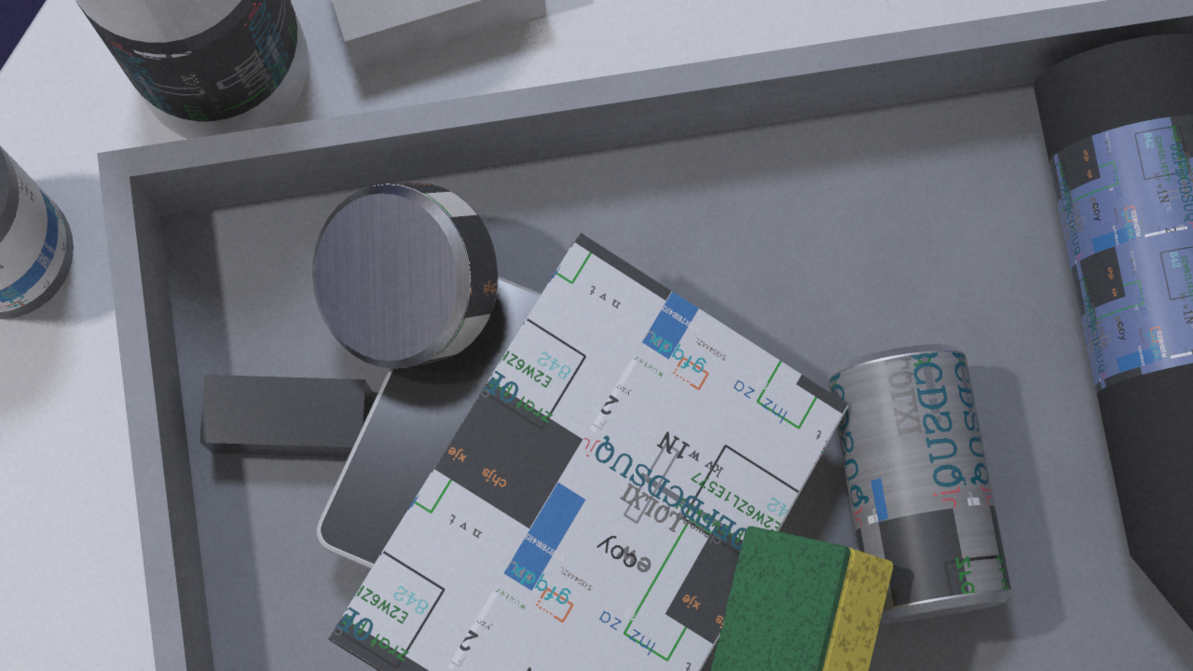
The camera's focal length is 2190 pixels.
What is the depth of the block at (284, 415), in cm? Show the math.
Physical size ≈ 7.8 cm
Endpoints: (201, 413), (365, 418)
Apparent size = sqrt((365 - 201)^2 + (418 - 413)^2) = 164 px
Distance = focal length * physical size / apparent size = 2190 * 7.8 / 164 = 104.2 cm
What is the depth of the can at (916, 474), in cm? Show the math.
Physical size ≈ 12.4 cm
Endpoints: (892, 349), (944, 615)
Apparent size = sqrt((944 - 892)^2 + (615 - 349)^2) = 271 px
Distance = focal length * physical size / apparent size = 2190 * 12.4 / 271 = 100.2 cm
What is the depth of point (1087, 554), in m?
1.058
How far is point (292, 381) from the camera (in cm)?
104.6
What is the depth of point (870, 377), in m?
1.015
